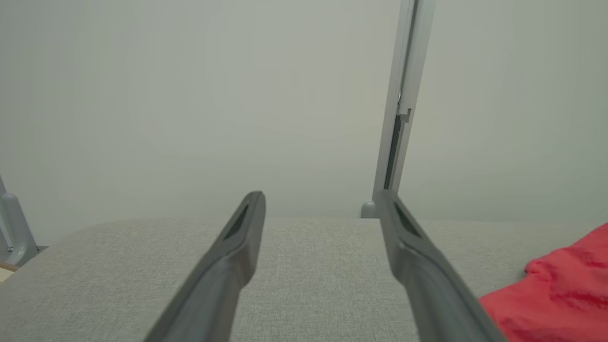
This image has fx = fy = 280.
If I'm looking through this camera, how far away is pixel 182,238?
I'd say 40 centimeters.
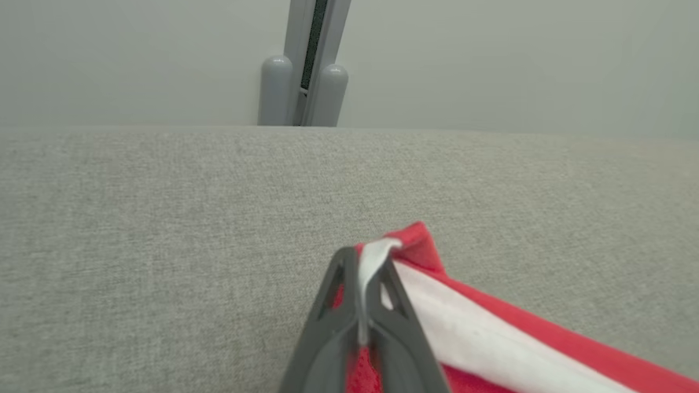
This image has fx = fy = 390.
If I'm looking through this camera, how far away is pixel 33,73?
I'd say 45 centimeters.
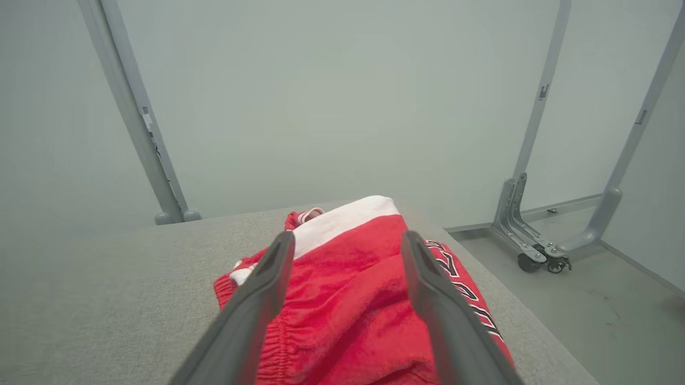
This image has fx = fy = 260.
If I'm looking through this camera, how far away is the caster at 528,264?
I'd say 78 centimeters.
